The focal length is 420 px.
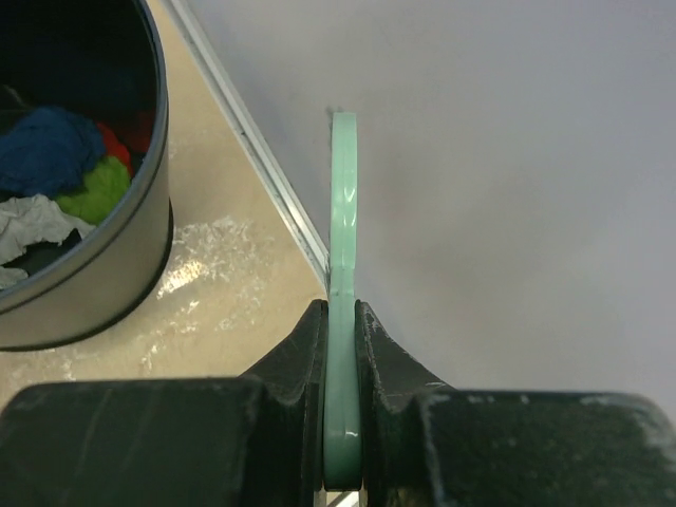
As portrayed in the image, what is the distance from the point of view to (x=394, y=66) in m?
0.304

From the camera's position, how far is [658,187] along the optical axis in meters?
0.205

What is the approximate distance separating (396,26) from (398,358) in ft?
0.872

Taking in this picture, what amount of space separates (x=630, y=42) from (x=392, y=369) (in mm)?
197

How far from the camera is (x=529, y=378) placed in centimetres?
34.7

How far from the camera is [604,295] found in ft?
0.837

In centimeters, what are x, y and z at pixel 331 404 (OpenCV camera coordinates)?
(-0.4, 3.6, 10.3)

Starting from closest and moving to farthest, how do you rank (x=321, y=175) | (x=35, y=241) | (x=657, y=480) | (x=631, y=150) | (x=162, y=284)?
(x=657, y=480), (x=631, y=150), (x=35, y=241), (x=162, y=284), (x=321, y=175)

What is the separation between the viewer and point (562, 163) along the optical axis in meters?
0.237

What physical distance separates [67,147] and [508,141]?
1.216 ft

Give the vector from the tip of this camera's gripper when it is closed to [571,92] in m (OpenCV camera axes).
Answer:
(0.119, -0.105, 0.065)

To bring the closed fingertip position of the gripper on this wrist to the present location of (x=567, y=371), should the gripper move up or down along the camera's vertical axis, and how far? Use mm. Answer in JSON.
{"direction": "down", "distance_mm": 66}

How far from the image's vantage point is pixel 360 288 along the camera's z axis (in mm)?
504

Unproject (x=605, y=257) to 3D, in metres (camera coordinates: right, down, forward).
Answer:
(0.153, -0.002, 0.243)

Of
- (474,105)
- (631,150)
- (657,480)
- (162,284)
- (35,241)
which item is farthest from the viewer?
(162,284)

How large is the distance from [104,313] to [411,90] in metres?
0.293

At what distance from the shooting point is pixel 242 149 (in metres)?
0.479

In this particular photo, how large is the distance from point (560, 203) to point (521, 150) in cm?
4.0

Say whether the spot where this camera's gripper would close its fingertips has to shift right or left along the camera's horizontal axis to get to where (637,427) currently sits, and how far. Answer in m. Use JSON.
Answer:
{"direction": "right", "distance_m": 0.024}

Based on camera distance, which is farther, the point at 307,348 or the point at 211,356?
the point at 211,356

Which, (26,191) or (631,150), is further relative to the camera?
(26,191)

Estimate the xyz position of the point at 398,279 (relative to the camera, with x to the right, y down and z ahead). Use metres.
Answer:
(0.054, 0.020, 0.434)

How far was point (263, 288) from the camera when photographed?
18.02 inches

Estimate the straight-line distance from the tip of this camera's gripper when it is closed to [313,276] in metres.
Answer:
0.338

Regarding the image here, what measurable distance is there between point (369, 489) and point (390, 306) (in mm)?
399

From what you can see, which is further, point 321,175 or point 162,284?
point 321,175

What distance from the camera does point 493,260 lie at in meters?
0.317
